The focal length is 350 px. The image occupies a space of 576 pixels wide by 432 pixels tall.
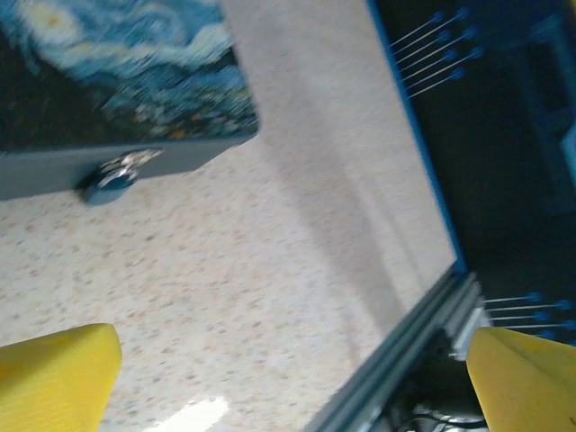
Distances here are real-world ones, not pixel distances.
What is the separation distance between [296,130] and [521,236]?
487 millimetres

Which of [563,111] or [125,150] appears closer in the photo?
[125,150]

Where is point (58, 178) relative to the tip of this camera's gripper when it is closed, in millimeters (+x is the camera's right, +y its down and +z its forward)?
(-120, -53, 86)

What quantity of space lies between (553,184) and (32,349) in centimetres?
71.2

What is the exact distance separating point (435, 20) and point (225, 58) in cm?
57.9

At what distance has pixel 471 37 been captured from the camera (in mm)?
610

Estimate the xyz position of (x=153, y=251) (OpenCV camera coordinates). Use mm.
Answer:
(-92, 25, 239)

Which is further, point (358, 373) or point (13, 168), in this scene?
point (358, 373)

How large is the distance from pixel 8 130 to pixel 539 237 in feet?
2.38

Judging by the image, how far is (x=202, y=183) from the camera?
0.28m

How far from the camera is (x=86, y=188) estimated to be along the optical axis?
0.21 metres

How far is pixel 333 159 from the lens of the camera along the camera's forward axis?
0.43m

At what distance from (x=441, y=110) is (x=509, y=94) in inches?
4.45

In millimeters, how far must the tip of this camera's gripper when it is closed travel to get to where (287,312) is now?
225

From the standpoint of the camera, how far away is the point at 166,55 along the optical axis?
0.19m

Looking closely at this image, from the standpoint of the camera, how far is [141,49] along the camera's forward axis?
0.18m

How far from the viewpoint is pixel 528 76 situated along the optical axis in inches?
22.45

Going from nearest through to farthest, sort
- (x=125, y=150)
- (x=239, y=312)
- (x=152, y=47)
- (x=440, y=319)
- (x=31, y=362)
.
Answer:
(x=31, y=362), (x=125, y=150), (x=152, y=47), (x=239, y=312), (x=440, y=319)

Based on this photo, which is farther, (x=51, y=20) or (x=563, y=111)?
(x=563, y=111)

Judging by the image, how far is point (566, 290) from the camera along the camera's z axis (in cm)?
59.3

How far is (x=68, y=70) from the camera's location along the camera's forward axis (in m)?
0.15

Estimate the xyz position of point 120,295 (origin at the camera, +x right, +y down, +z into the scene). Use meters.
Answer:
(-0.104, 0.050, 0.217)

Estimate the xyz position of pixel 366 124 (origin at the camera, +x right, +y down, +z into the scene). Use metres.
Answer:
(0.117, -0.135, 0.518)

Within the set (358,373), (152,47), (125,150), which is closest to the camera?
(125,150)

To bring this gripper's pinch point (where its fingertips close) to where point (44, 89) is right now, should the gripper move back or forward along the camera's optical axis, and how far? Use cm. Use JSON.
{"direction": "forward", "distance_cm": 5.2}

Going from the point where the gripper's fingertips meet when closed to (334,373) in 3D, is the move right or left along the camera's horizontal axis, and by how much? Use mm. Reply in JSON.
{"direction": "right", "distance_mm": 43}

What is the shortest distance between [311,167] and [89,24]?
260mm
